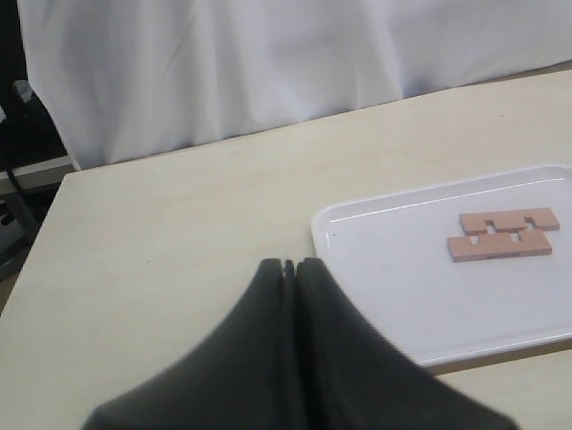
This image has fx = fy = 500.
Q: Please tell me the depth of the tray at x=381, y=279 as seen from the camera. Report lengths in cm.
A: I'd estimate 39.6cm.
